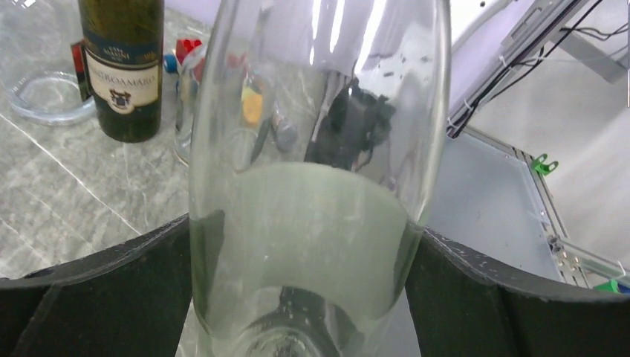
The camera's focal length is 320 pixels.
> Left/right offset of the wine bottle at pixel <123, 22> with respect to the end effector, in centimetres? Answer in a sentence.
Relative to the jaws, the side-to-side position of the wine bottle at pixel <123, 22> is 17.6 centimetres to the left.
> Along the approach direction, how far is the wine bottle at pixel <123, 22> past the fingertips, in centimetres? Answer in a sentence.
Along the gripper's pointing direction, the wine bottle at pixel <123, 22> lies ahead of the fingertips by 22.2 centimetres.
